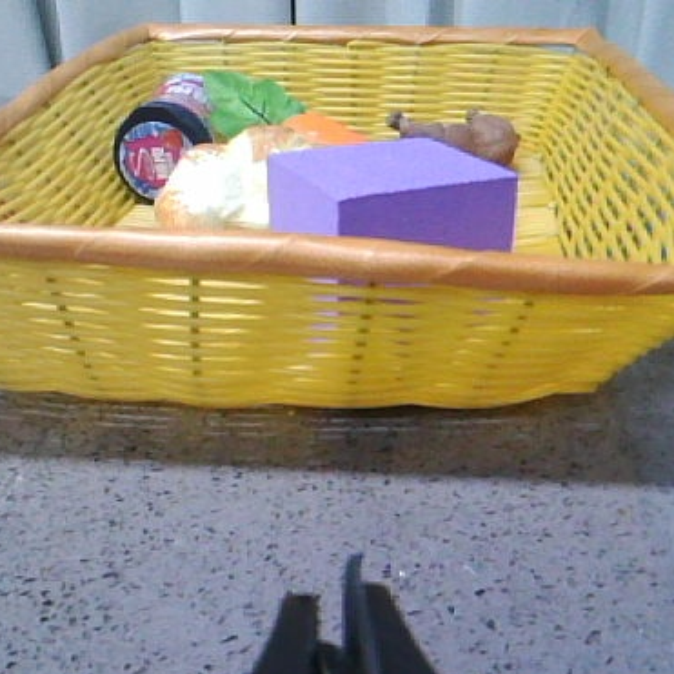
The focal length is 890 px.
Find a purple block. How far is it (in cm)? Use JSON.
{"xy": [396, 189], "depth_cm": 25.8}
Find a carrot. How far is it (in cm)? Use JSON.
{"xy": [320, 128], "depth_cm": 44.1}
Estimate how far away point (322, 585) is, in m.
0.23
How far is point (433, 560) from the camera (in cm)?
23.4
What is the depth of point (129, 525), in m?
0.25
